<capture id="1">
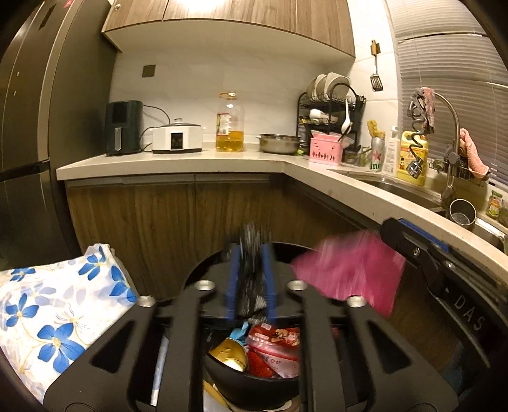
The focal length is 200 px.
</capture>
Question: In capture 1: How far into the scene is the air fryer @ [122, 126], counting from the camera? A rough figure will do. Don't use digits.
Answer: thirty-one inches

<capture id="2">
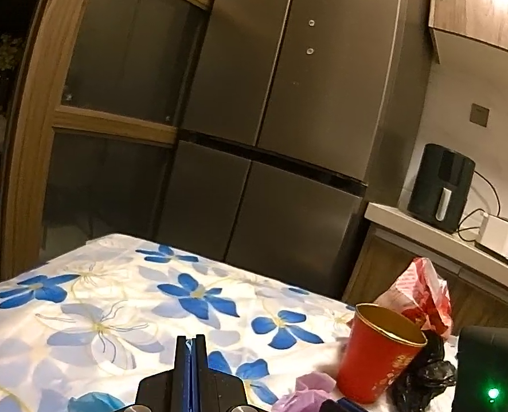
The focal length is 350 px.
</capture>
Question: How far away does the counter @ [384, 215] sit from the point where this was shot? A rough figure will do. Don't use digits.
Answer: thirty-nine inches

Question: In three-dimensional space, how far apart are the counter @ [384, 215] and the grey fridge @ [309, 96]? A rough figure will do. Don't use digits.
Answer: sixteen inches

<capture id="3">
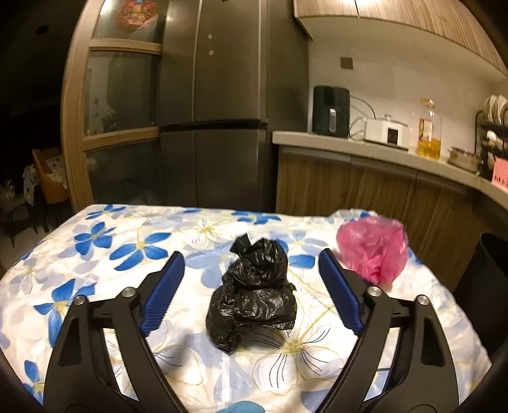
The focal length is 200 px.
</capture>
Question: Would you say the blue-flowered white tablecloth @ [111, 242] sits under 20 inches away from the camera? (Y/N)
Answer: Y

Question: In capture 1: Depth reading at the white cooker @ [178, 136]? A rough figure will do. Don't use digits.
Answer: thirty-two inches

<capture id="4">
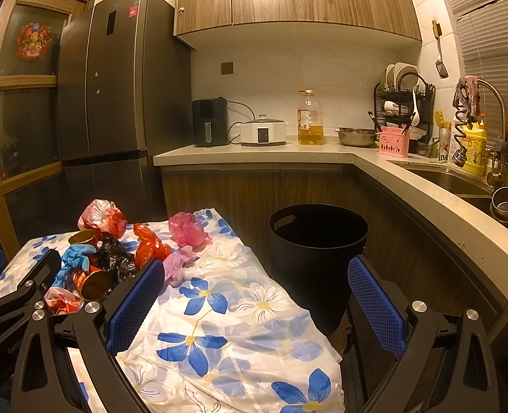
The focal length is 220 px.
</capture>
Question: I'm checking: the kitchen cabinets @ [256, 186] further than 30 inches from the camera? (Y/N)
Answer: Y

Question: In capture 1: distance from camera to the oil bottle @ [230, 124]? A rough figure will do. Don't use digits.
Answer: thirty-eight inches

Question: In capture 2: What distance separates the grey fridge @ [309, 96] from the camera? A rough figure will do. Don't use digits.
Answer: thirty-nine inches

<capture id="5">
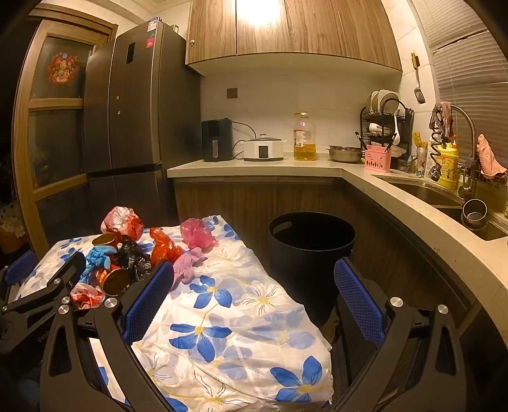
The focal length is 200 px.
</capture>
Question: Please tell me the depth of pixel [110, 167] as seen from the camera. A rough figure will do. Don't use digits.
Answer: thirty-eight inches

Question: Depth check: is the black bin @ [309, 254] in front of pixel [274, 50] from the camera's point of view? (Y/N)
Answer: Y

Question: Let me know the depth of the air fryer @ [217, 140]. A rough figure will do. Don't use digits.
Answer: fifty inches

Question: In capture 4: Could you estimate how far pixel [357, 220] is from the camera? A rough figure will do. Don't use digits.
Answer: nineteen inches

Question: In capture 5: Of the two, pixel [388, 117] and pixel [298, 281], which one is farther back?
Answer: pixel [388, 117]

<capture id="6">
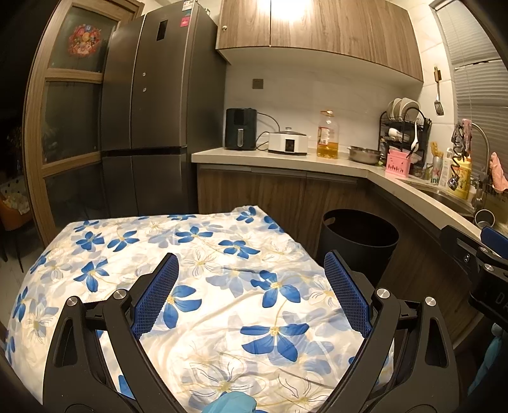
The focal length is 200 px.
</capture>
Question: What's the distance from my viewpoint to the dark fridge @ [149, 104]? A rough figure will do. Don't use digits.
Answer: thirty-three inches

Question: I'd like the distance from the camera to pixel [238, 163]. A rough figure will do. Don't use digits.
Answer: forty inches

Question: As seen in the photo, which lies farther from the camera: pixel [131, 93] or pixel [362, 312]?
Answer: pixel [131, 93]

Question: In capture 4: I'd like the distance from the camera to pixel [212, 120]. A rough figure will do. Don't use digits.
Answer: fifty inches

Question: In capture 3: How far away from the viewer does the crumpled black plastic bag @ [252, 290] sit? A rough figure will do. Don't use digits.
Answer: five inches

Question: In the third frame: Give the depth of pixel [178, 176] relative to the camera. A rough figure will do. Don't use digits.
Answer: forty-one inches

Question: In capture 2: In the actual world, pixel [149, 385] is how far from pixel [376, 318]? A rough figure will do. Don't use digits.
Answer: twelve inches

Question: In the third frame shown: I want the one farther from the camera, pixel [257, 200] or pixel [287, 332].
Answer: pixel [257, 200]

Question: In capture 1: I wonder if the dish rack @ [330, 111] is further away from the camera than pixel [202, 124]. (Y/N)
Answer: N

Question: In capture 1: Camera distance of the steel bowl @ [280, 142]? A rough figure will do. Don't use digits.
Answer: forty-one inches

